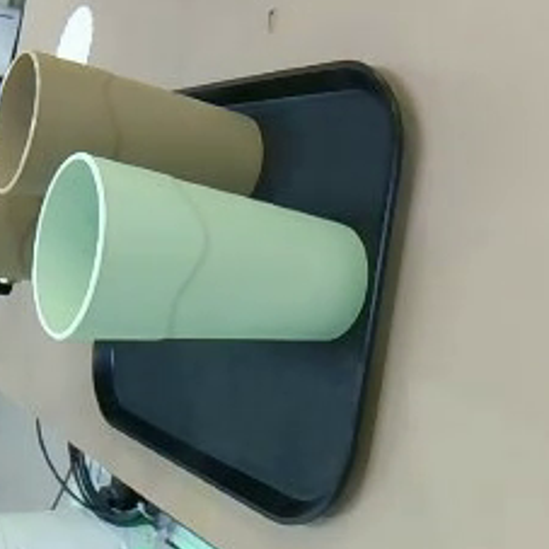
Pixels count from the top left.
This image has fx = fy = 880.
If this photo were printed across a two-page spread, which page would the tan cup at [61, 107] be on, left or right?
left
Which side of the frame, right or left, would you cut away to lose the mint cup at [146, 255] while keeping the tan cup at [61, 107]?
right
